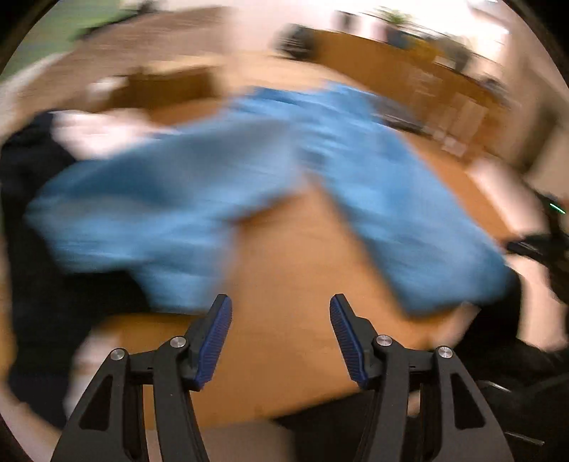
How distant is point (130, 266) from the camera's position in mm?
184

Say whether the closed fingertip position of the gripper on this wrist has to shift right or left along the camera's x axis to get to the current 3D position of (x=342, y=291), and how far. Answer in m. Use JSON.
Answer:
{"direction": "right", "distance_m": 0.068}

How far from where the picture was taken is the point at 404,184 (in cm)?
31.3

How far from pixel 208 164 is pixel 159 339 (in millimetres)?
204

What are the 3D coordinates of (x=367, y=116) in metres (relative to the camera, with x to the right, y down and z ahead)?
(0.201, -0.290, 0.422)

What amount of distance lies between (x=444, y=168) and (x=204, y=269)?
1.933 ft

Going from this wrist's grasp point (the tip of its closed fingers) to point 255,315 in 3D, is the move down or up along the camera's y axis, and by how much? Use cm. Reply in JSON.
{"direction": "down", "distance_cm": 3.9}

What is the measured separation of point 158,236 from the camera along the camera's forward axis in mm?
203

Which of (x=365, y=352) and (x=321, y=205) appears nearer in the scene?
(x=365, y=352)

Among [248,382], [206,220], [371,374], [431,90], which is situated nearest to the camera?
[371,374]

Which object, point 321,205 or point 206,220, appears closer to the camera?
point 206,220

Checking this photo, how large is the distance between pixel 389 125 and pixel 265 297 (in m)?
0.55

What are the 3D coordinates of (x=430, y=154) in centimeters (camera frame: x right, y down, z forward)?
(40.2, -23.2, 45.6)

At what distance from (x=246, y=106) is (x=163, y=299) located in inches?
13.79

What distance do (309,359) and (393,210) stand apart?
0.732 ft

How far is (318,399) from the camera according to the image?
0.534 feet

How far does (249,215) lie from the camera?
0.900ft

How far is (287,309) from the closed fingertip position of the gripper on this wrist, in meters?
0.09

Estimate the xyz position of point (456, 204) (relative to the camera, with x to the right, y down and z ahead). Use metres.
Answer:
(0.323, -0.066, 0.303)

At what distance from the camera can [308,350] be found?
7.51 inches

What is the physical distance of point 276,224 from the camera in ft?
0.89

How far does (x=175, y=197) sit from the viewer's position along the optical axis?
22.6cm

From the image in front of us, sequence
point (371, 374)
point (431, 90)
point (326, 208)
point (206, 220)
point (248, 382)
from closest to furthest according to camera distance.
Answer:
point (371, 374) < point (248, 382) < point (206, 220) < point (326, 208) < point (431, 90)

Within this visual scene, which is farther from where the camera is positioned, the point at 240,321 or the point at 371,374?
the point at 240,321

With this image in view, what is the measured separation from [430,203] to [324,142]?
0.696 ft

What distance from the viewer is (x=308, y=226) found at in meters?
0.27

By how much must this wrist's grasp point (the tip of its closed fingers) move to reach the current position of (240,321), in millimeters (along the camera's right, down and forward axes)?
(-39, 44, 71)
